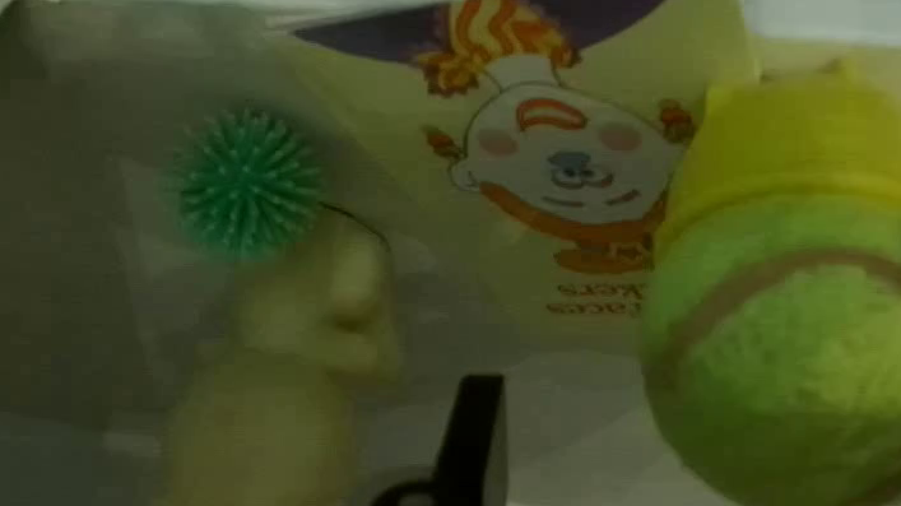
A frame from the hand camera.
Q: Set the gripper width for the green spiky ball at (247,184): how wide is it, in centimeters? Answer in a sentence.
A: Edge to edge, the green spiky ball at (247,184) spans 3.7 centimeters.
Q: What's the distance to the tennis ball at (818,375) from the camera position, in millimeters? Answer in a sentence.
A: In this image, the depth of the tennis ball at (818,375) is roughly 147 millimeters.
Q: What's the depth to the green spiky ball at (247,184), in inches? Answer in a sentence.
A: Along the camera's viewing axis, the green spiky ball at (247,184) is 9.2 inches out.
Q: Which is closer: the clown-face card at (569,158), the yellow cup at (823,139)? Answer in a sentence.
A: In the depth comparison of the clown-face card at (569,158) and the yellow cup at (823,139), the closer one is the yellow cup.
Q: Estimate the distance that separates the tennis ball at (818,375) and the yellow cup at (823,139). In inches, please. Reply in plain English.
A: Straight-line distance, the tennis ball at (818,375) to the yellow cup at (823,139): 1.8 inches.
